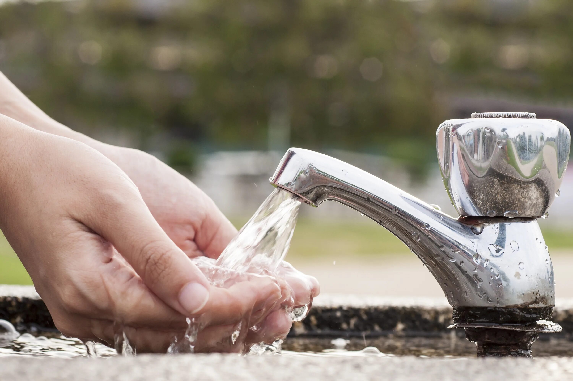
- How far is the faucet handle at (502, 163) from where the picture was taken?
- around 39.4 cm
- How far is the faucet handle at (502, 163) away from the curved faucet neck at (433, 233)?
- around 3.9 cm
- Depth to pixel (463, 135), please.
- around 39.7 cm
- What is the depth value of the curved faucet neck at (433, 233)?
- around 40.4 cm
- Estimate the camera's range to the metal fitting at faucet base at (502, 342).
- around 40.6 cm
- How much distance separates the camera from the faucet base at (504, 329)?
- around 40.0 cm
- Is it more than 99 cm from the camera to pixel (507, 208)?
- no
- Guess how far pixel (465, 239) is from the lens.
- around 40.3 cm
